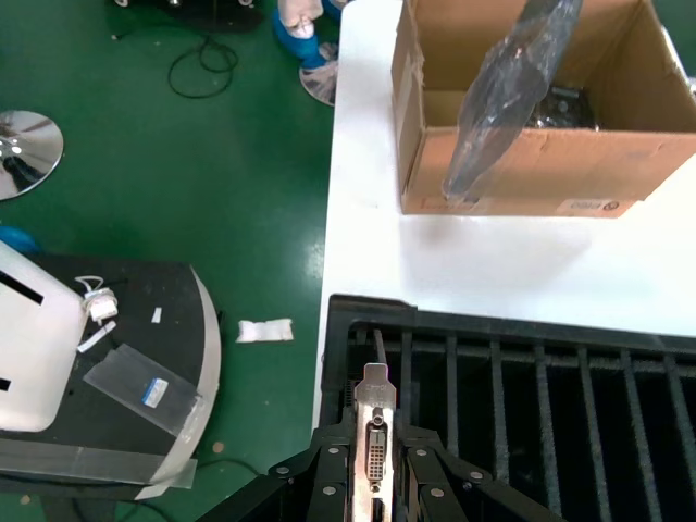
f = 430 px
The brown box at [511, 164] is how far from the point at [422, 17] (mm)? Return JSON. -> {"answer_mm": 252}
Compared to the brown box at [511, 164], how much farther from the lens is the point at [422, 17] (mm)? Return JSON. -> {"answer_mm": 90}
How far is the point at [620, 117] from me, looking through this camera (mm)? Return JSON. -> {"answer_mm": 582}
